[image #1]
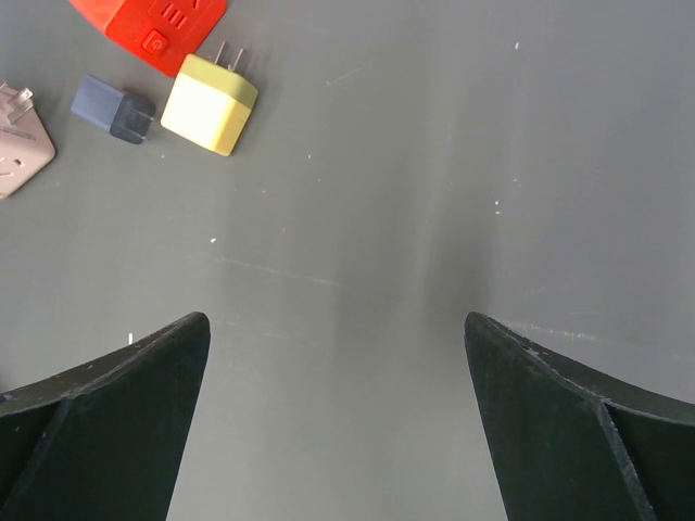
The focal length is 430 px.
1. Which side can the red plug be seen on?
Left.
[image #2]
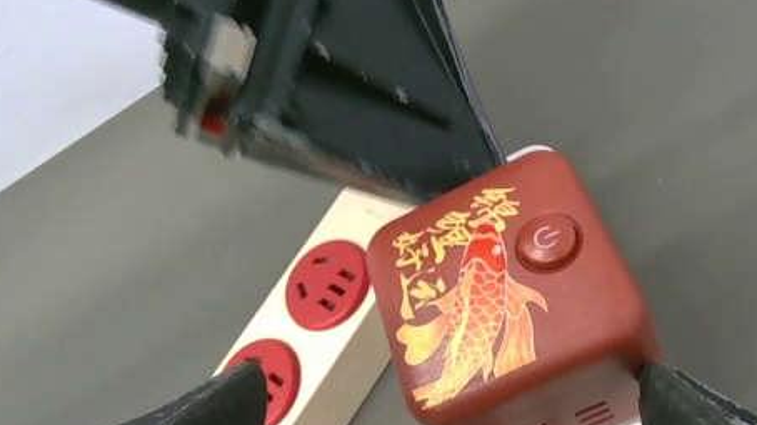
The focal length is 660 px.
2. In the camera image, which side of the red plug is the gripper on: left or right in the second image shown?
Left.
